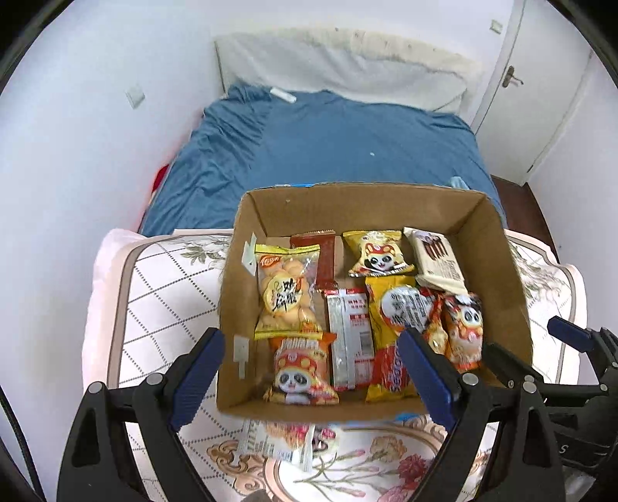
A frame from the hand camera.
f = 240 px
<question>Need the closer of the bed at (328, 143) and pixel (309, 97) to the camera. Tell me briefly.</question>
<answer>the bed at (328, 143)</answer>
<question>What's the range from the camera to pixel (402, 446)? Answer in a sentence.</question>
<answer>It's roughly 22.4 cm from the lens.</answer>
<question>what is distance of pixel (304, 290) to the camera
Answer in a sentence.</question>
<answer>It's about 29.0 cm away.</answer>
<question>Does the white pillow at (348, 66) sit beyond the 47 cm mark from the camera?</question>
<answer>Yep.</answer>
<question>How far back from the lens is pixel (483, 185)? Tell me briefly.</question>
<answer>Close to 80.8 cm.</answer>
